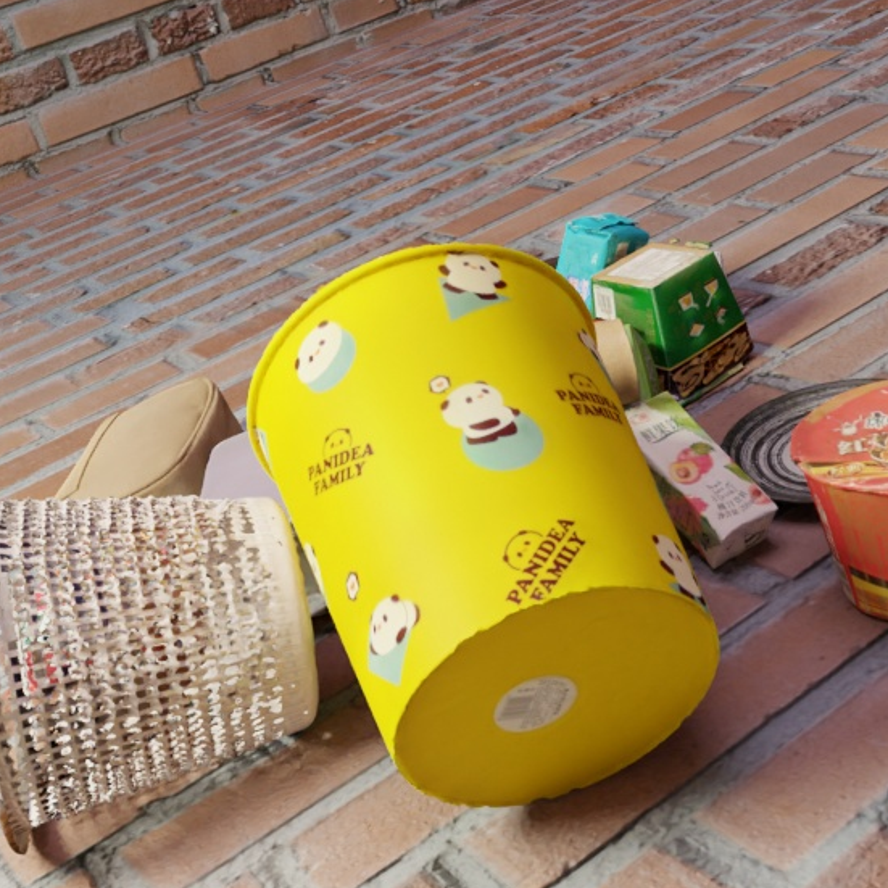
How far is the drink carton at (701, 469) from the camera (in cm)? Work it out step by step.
Edges: (630, 406), (752, 547)
Actual span ≈ 12.9 cm
Span in the image = √((752 - 630)² + (547 - 406)²) = 186 px
Focal length ≈ 1480 px
Distance = focal length · actual span / span in the image = 1480 · 12.9 / 186 = 102.6 cm
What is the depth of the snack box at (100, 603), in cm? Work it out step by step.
Edges: (0, 613), (191, 613)
Actual span ≈ 14.9 cm
Span in the image = 191 - 0 = 191 px
Distance = focal length · actual span / span in the image = 1480 · 14.9 / 191 = 115.5 cm
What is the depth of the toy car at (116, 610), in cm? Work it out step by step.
Edges: (63, 609), (183, 609)
Actual span ≈ 8.4 cm
Span in the image = 183 - 63 = 120 px
Distance = focal length · actual span / span in the image = 1480 · 8.4 / 120 = 103.6 cm
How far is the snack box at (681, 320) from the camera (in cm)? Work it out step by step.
Edges: (636, 250), (713, 388)
Actual span ≈ 13.6 cm
Span in the image = √((713 - 636)² + (388 - 250)²) = 158 px
Distance = focal length · actual span / span in the image = 1480 · 13.6 / 158 = 127.4 cm
